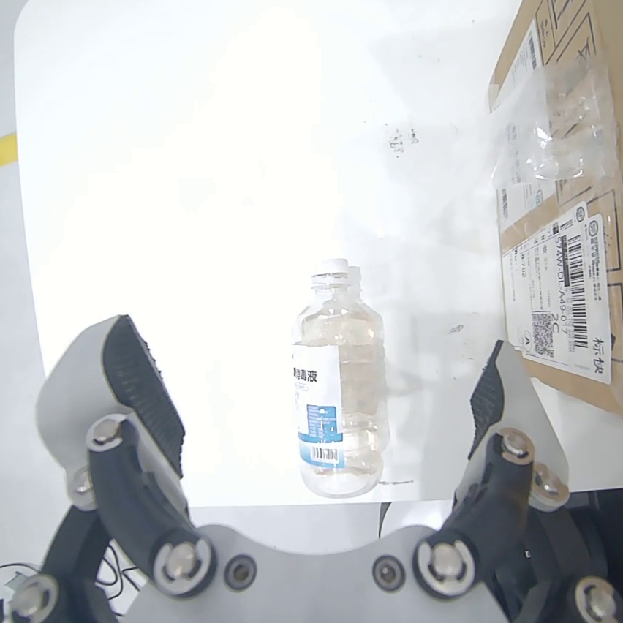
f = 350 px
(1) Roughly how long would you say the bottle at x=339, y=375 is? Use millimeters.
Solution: 178mm
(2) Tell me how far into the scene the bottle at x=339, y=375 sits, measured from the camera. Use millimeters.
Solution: 254mm
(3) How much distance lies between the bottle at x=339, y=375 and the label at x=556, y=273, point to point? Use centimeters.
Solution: 14.8cm
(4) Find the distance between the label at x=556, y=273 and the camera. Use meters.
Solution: 0.190m
